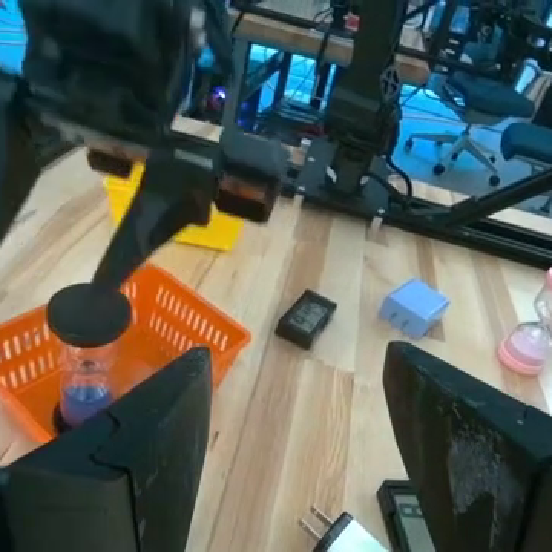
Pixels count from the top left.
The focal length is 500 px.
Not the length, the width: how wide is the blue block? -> 4.7 cm.
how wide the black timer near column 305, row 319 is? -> 3.5 cm.
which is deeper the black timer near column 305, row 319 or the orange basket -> The black timer.
